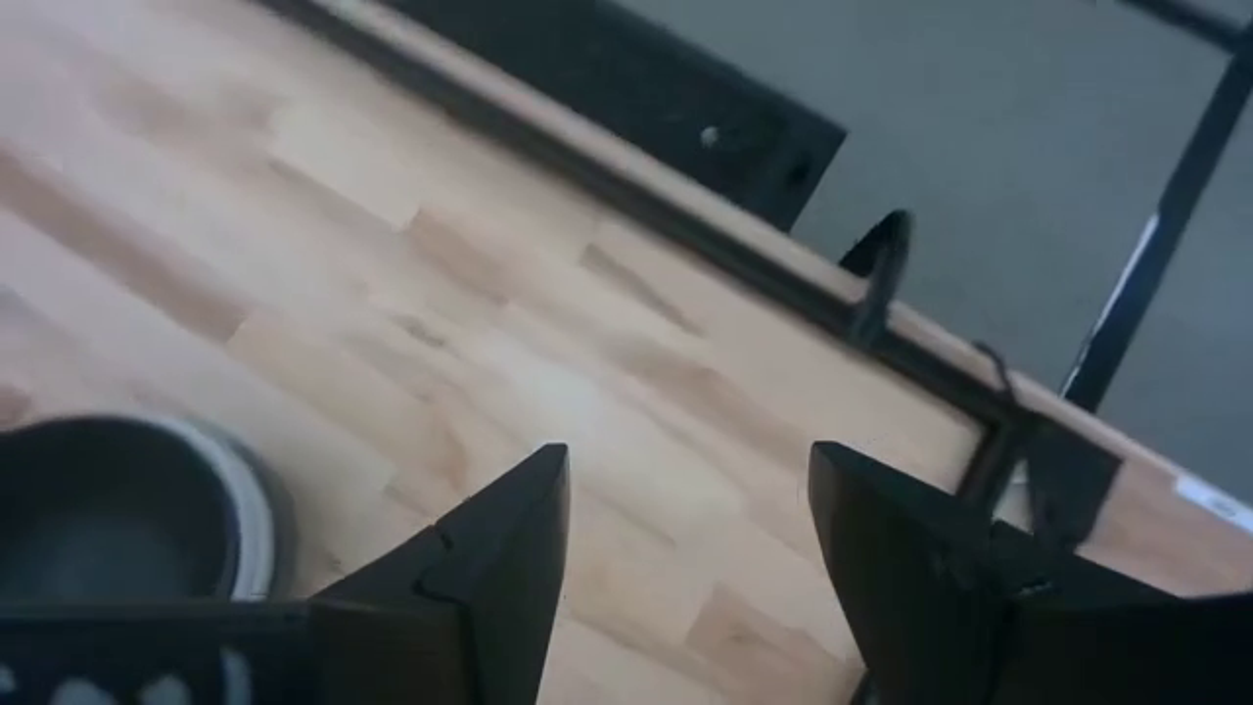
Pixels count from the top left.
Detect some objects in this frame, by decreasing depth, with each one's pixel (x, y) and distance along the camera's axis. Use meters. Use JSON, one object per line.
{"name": "black metal frame", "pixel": [1087, 382], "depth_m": 1.294}
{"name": "black metal bracket", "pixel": [880, 257], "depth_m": 0.422}
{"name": "black metal bracket", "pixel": [1069, 478], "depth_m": 0.399}
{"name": "black round bowl", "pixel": [96, 510], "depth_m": 0.329}

